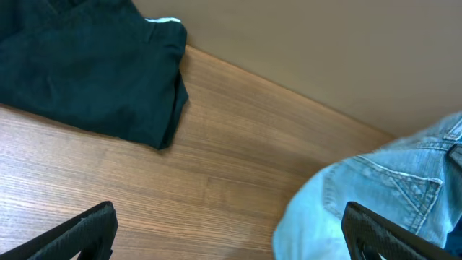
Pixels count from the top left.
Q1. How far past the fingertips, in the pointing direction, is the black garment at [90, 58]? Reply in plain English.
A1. Along where the gripper points, the separation between its tips and the black garment at [90, 58] is 29.2 centimetres.

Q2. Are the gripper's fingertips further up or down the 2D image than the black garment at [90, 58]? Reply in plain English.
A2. In the 2D image, the gripper's fingertips appear further down.

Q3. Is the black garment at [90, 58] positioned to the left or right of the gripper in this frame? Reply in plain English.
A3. The black garment at [90, 58] lies to the gripper's left.

